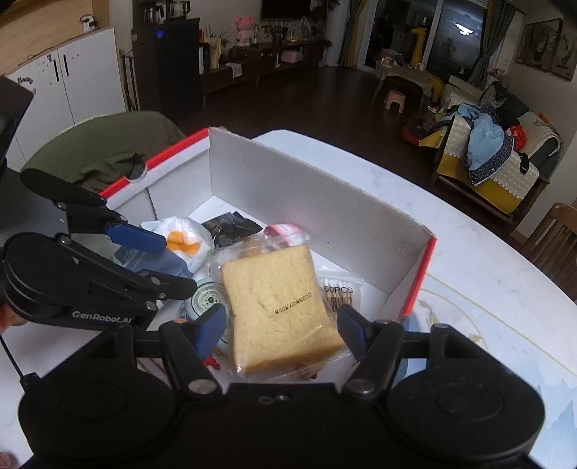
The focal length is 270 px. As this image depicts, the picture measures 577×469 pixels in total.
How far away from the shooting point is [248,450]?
3.8cm

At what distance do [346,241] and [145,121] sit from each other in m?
0.529

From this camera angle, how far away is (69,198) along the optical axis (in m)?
0.144

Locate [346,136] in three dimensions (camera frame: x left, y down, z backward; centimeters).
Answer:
(-51.0, -89.8, -199.7)

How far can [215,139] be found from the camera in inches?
11.76

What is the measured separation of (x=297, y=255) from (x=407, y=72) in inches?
135.80

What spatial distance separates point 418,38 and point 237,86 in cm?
297.6

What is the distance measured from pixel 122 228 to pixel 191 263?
3.12 inches

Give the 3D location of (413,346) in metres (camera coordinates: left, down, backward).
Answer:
(-0.047, 0.036, -0.084)

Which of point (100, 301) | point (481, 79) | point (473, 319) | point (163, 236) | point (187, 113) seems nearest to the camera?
point (100, 301)

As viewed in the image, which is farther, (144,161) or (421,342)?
(144,161)

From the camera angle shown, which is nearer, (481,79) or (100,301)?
(100,301)

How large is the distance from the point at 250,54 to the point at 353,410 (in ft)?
10.097

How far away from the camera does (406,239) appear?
235 millimetres

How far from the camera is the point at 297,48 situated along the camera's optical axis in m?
2.833

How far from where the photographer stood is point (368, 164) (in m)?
0.466

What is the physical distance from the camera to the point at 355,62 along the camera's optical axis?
3.636 meters

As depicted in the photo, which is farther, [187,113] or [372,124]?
[372,124]

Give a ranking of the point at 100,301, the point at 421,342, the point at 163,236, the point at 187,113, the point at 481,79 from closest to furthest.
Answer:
the point at 421,342, the point at 100,301, the point at 163,236, the point at 187,113, the point at 481,79

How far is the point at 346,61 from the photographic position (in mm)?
3590

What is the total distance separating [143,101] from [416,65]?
3612mm

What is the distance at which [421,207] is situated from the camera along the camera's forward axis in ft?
1.331

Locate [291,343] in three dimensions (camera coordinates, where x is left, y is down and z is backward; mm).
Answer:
(-6, 66, -178)
